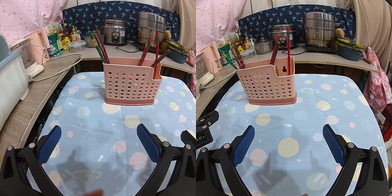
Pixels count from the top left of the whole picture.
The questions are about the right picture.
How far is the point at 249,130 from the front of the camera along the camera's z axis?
0.091m

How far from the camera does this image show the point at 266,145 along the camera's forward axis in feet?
0.693

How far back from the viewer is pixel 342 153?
0.061 m

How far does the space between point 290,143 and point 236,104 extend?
27.0cm

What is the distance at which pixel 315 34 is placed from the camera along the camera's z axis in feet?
1.941

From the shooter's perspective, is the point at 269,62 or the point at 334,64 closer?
the point at 269,62

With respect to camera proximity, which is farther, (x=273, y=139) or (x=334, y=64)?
(x=334, y=64)

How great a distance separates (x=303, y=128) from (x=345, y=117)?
140mm

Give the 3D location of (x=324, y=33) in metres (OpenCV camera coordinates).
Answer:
(0.241, -0.500, 0.575)

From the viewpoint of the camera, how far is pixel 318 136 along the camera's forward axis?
8.80 inches

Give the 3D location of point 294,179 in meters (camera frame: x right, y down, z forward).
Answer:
(0.003, 0.176, 0.146)

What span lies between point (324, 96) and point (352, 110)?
4.54 inches

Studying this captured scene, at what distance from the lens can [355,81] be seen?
731 mm

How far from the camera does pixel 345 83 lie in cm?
40.1

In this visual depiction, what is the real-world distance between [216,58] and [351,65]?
968mm

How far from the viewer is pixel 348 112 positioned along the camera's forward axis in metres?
0.272

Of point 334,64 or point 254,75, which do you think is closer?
point 254,75
